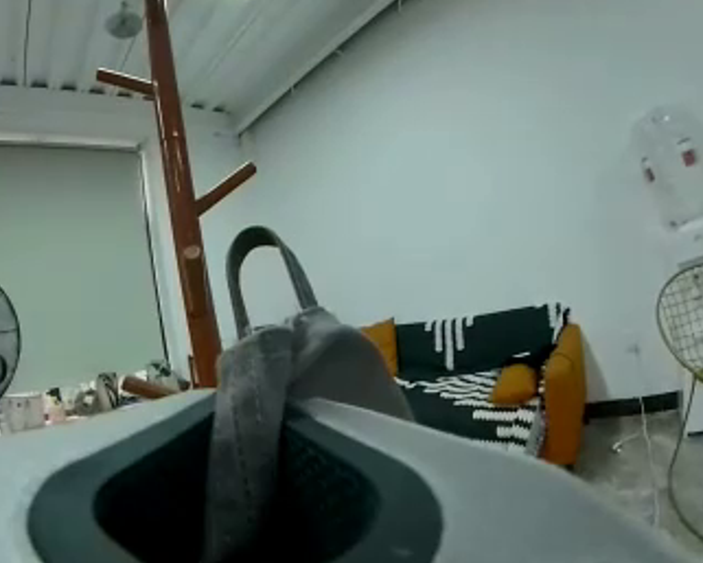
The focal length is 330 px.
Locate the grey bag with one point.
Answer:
(290, 355)

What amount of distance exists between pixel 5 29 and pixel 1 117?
0.720 m

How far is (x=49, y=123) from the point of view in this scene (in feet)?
5.217

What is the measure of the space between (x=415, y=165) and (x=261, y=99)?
5.060 feet

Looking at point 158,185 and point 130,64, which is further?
point 158,185

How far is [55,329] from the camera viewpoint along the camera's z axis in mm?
1726

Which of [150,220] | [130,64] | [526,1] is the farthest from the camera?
[150,220]

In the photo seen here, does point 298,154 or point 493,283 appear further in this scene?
point 298,154

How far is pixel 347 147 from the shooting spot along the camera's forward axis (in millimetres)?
2311

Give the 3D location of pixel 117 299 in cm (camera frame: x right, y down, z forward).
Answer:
(-173.5, 18.7, 209.0)

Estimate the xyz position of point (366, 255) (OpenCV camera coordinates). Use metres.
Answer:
(0.110, -0.180, 2.345)

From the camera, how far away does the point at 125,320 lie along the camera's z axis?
6.986 ft

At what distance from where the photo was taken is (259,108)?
2595 mm

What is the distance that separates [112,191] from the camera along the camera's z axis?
2.117 metres

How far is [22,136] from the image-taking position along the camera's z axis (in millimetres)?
1475

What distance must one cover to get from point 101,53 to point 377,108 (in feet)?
6.486

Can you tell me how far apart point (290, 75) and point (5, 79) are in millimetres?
2220

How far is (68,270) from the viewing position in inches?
71.92
